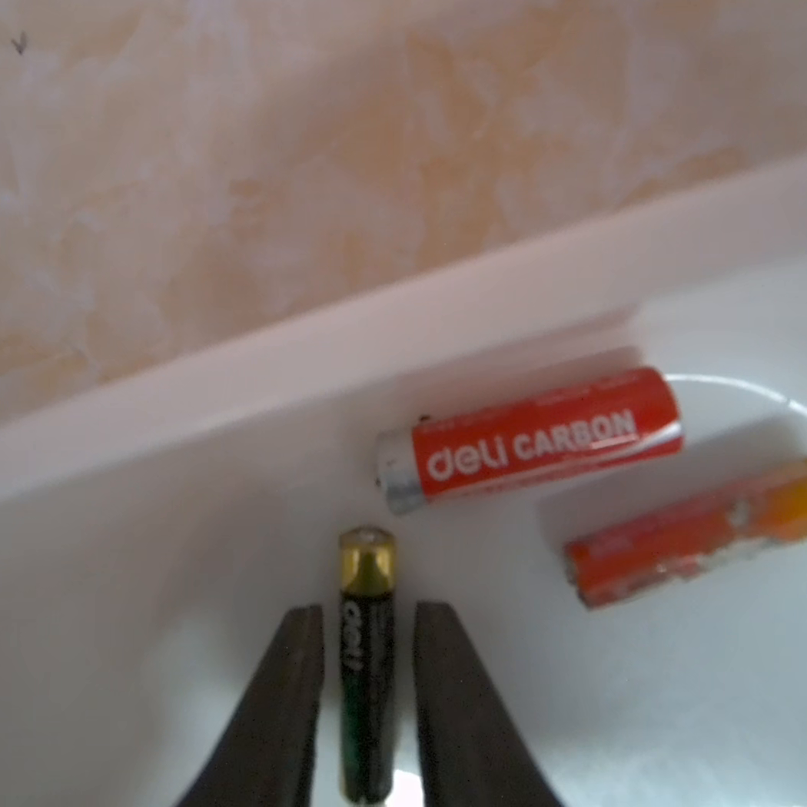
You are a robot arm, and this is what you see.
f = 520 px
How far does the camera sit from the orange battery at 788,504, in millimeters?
About 81 millimeters
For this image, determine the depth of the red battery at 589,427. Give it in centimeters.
About 8.3 centimeters
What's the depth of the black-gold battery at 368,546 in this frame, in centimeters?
About 9.3 centimeters
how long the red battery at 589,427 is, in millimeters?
About 48 millimeters
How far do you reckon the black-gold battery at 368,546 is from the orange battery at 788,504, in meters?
About 0.068 meters
